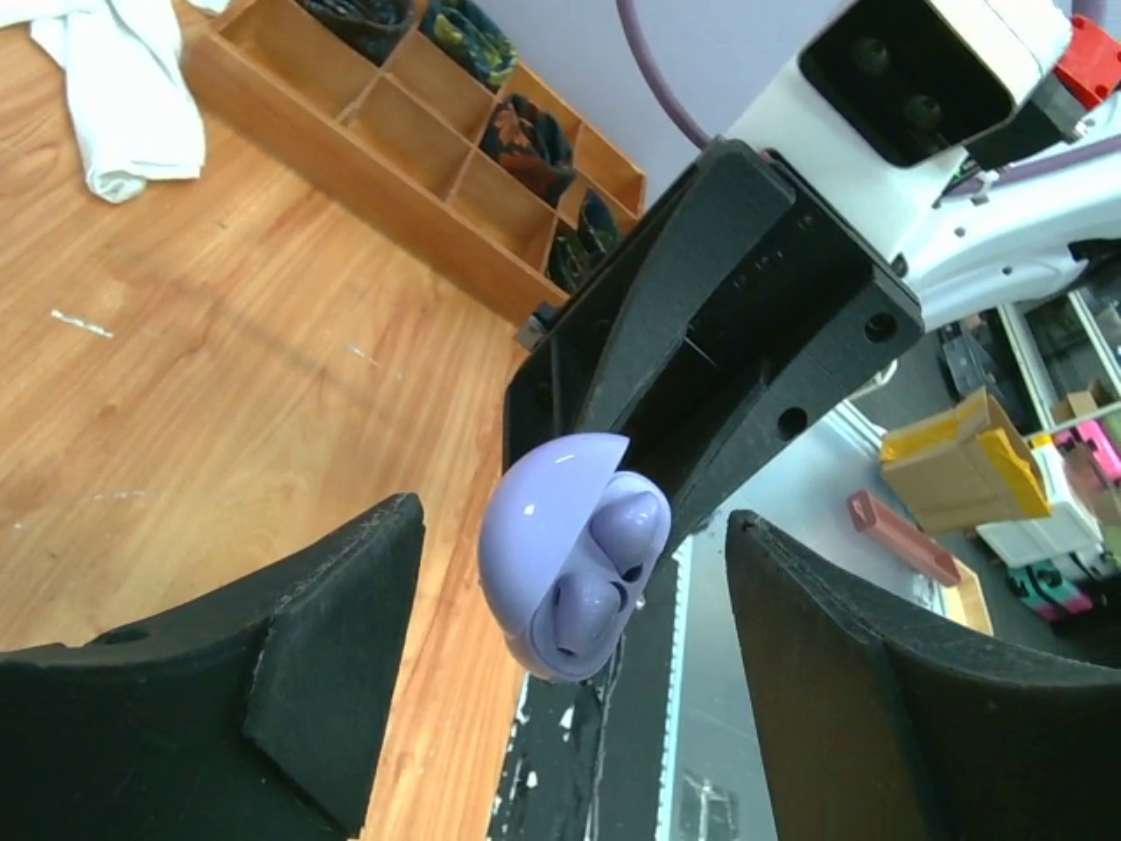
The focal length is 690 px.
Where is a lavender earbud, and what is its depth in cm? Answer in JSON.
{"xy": [573, 535], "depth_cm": 12.6}
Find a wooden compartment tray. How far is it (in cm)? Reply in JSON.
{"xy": [387, 135], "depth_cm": 52.0}
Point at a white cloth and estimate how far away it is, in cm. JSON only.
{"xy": [118, 48], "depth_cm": 39.6}
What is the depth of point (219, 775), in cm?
6.7
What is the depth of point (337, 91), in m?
0.493
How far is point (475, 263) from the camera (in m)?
0.504
